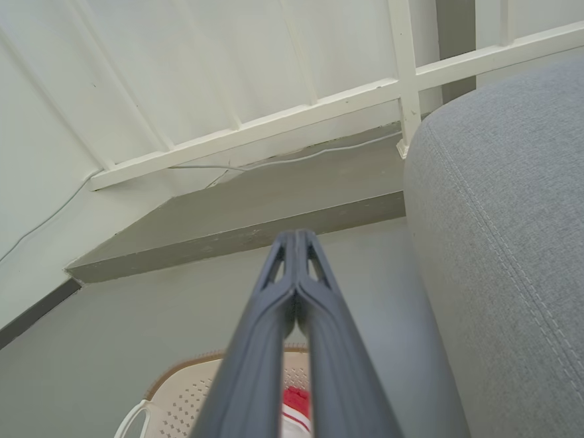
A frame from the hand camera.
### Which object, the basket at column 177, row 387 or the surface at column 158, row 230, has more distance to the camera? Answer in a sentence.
It would be the surface at column 158, row 230.

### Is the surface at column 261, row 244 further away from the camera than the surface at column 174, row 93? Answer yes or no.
no

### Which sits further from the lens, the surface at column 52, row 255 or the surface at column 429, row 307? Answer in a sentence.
That would be the surface at column 52, row 255.

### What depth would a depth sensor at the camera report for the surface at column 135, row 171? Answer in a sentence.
It's 84 centimetres away.

